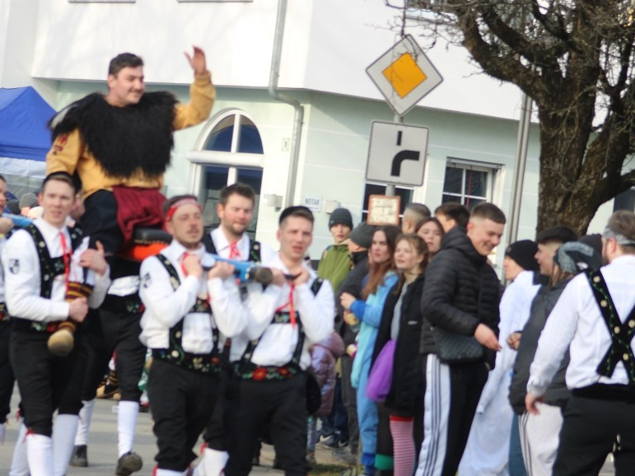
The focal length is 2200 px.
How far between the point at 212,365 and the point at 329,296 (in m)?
0.78

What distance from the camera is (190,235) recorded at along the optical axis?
447 inches

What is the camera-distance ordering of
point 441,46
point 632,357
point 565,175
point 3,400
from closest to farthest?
point 632,357
point 3,400
point 565,175
point 441,46

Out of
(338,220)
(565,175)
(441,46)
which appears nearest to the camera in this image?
(565,175)

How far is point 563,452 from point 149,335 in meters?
2.21

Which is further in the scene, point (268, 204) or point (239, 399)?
point (268, 204)

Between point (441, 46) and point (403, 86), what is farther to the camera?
point (441, 46)

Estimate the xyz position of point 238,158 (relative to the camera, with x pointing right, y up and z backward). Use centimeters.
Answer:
(-131, 132, -3652)

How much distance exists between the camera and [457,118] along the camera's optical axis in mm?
36885

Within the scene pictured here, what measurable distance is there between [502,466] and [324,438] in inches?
233

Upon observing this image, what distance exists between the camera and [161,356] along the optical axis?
11.3 meters

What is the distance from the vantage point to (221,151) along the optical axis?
121ft

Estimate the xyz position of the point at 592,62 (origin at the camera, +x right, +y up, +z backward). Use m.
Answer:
(1.92, 1.23, -15.38)

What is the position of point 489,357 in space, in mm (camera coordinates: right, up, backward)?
(1081, -753, -13831)

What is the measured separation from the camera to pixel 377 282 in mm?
16062

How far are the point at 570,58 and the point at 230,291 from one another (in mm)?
5618

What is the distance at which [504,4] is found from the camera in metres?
16.6

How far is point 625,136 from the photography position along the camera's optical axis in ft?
52.1

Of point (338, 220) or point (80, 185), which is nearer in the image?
point (80, 185)

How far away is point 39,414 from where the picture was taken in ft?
39.0

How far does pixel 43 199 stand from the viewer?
39.9ft

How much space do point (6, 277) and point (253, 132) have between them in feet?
81.2

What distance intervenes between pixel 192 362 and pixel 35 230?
144cm
